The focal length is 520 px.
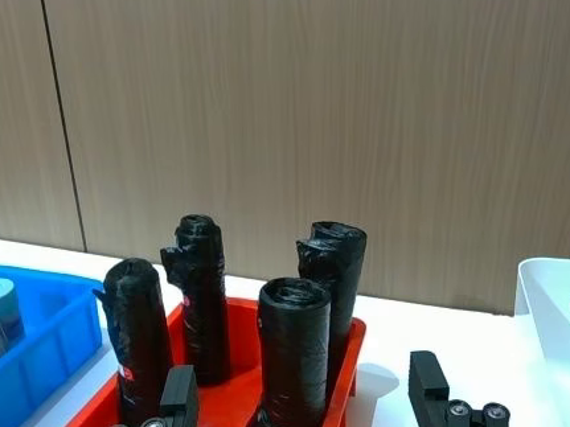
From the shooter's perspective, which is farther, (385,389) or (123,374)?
(385,389)

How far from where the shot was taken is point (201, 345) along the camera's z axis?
0.471 m

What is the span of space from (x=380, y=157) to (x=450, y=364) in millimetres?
228

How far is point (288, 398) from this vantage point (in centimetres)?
34.0

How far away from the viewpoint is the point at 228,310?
1.631 feet

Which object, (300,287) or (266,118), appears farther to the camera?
(266,118)

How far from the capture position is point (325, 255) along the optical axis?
40.9 centimetres

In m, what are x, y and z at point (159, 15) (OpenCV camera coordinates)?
(-0.145, -0.229, 0.599)

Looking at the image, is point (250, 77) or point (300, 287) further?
point (250, 77)

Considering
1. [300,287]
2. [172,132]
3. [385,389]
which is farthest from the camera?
[172,132]

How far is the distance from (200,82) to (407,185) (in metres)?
0.269

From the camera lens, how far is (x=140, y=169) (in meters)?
0.683

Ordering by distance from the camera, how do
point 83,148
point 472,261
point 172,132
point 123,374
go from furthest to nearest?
point 83,148, point 172,132, point 472,261, point 123,374

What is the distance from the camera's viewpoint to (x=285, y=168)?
61.7 centimetres

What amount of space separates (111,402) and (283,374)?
13.9 centimetres

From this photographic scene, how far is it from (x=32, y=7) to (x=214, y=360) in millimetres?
494

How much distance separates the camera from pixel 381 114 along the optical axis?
55.7cm

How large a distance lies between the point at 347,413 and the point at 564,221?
0.980 ft

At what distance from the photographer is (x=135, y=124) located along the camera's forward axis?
661 mm

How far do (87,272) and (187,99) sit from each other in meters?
0.277

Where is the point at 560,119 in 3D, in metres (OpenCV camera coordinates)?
(0.268, -0.092, 0.501)

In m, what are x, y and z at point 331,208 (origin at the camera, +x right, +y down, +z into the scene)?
(0.055, -0.006, 0.616)

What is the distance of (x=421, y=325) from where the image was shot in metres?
0.581
